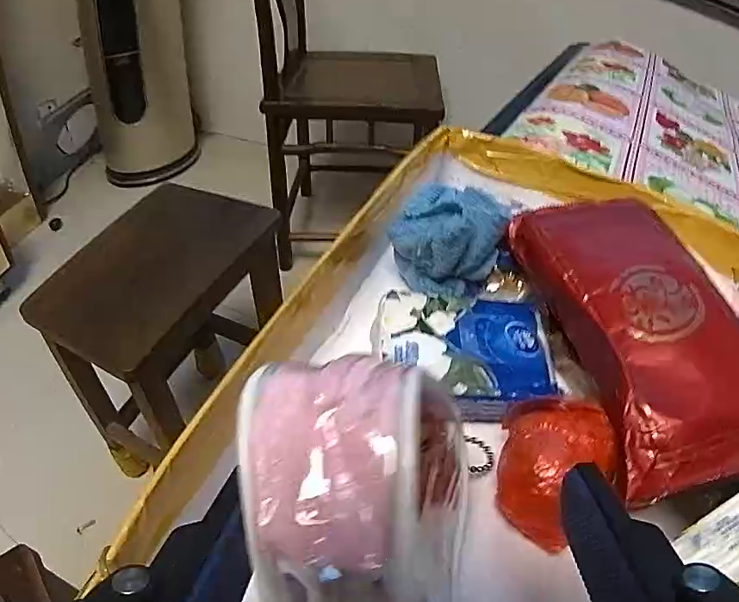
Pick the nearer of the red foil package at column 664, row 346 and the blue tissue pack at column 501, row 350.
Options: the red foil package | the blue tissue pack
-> the red foil package
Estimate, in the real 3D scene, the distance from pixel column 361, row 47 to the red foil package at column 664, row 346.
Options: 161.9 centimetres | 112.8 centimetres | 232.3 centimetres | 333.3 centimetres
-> 161.9 centimetres
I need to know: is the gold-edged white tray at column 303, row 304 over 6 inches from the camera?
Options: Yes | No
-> Yes
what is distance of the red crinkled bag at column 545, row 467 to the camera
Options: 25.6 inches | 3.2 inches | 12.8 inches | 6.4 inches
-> 6.4 inches
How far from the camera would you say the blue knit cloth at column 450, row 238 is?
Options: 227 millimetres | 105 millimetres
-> 227 millimetres
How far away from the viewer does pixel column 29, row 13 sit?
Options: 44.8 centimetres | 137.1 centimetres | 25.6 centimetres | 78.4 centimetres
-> 137.1 centimetres
